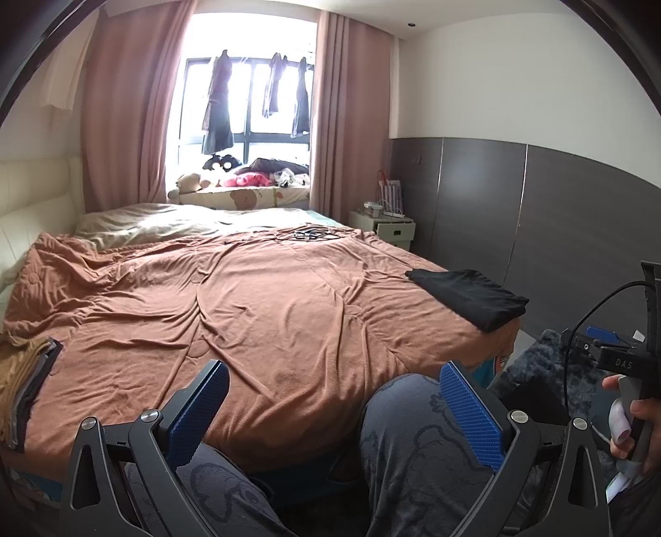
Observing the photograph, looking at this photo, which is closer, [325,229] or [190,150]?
[325,229]

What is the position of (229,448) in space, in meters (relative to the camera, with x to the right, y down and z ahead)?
(-0.145, 0.229, 0.283)

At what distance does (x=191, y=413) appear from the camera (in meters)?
0.079

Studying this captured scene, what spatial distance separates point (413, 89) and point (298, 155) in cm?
132.7

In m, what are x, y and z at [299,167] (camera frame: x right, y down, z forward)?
(-0.294, -1.063, 2.078)

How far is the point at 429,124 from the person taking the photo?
1651mm

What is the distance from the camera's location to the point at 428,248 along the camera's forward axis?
6.316 ft

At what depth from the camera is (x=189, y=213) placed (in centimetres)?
124.0

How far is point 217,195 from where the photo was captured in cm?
166.8

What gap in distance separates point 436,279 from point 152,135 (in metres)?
1.901

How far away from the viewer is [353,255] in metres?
0.930

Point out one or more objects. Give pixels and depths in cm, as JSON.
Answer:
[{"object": "wrinkled brown blanket", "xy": [256, 298], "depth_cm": 63.6}, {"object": "folded black garment", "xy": [471, 298], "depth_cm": 62.0}]

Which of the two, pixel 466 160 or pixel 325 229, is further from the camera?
pixel 466 160

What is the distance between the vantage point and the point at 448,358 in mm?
471

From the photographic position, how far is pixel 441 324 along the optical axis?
560mm

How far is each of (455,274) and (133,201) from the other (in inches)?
76.71

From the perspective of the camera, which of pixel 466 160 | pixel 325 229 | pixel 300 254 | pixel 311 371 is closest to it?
pixel 311 371

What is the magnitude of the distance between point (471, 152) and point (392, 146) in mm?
846
